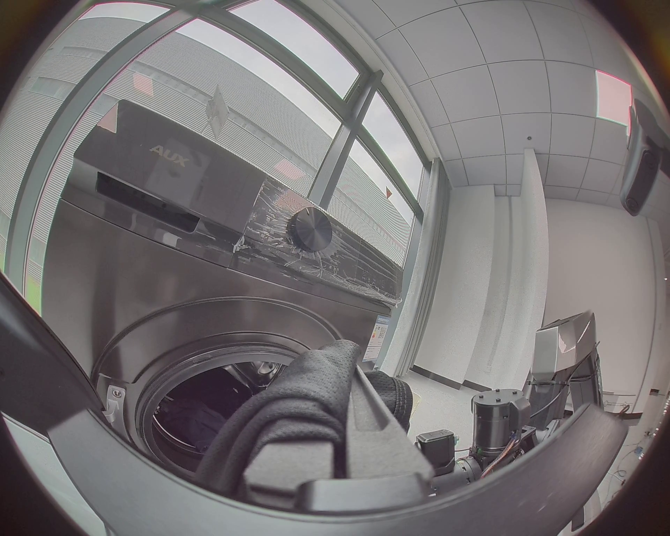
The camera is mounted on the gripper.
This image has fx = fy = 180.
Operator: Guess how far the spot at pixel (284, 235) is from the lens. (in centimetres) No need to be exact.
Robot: Maybe 21 cm.
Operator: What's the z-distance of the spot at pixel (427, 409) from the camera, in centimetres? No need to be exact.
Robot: Roughly 118 cm from the viewpoint.
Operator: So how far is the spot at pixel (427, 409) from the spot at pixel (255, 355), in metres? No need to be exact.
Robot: It comes to 1.70 m.
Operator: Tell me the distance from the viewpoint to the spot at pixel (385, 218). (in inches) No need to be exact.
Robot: Depth: 68 in.
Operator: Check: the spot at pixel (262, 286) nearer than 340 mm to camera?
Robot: Yes.
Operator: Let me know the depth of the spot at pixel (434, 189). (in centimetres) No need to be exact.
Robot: The spot at pixel (434, 189) sits about 199 cm away.
